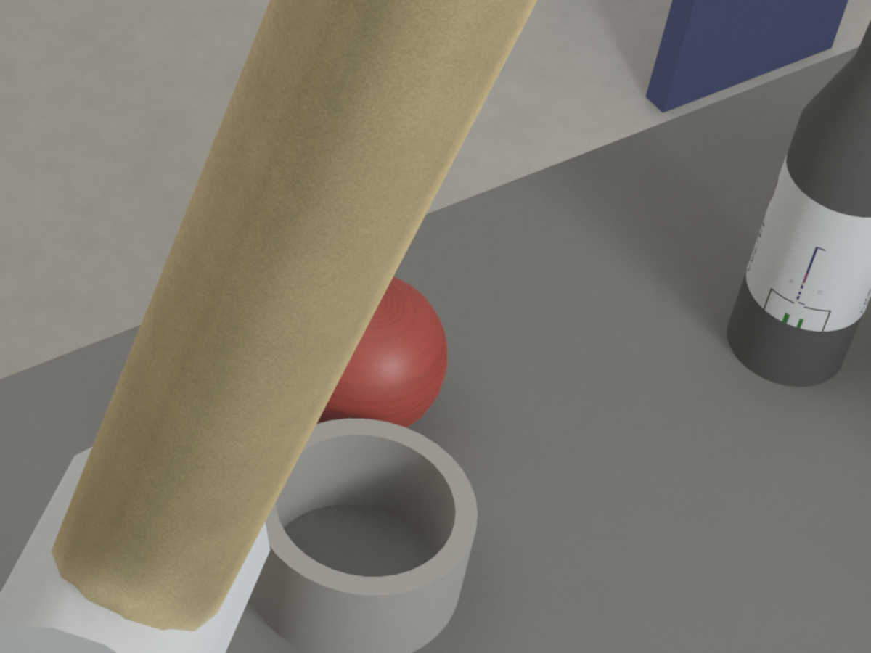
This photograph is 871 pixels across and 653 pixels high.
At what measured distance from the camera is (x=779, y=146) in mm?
1179

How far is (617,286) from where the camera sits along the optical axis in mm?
1085

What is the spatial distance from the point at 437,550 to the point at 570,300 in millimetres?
182

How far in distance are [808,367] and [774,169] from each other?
0.160 metres

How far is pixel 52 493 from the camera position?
0.944 m

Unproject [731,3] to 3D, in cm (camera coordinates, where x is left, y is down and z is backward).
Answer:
(-33.2, -36.3, -242.4)

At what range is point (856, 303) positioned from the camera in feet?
3.345

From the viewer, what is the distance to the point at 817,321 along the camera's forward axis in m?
1.021

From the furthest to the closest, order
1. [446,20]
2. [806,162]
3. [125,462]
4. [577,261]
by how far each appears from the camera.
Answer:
[577,261]
[806,162]
[125,462]
[446,20]

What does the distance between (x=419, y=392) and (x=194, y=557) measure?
11.71 inches

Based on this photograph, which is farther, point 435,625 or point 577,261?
point 577,261

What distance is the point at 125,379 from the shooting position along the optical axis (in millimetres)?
642

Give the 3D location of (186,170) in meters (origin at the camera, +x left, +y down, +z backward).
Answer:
(0.268, -0.167, -2.317)

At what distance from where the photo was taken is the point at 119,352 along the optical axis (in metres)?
1.007

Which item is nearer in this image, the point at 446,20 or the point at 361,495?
the point at 446,20

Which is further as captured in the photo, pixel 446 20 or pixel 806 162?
pixel 806 162

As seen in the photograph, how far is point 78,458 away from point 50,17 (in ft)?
5.822

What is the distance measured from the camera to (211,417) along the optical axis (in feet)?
2.019

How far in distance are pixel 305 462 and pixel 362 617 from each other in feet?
0.263

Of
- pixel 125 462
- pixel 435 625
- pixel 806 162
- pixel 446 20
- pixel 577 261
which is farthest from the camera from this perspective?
pixel 577 261

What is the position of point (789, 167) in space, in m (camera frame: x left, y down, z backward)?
(-0.162, -0.073, -0.985)

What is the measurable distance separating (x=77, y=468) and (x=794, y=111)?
58.0 cm

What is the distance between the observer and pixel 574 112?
247.7 centimetres
